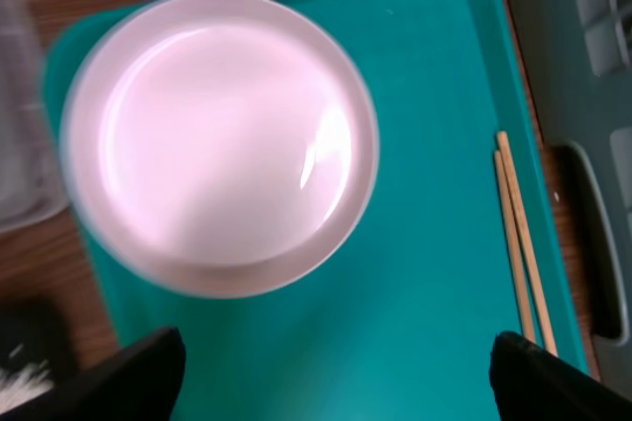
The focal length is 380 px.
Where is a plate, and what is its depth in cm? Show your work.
Position in the image: (221, 147)
Endpoints: (62, 149), (378, 149)
Apparent size = 378 - 62 = 316 px
Physical size ≈ 19.3 cm
Depth = focal length × physical size / apparent size = 380 × 19.3 / 316 = 23.2 cm
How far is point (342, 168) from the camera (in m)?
0.26
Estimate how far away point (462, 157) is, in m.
0.28
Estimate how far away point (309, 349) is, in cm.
27.0
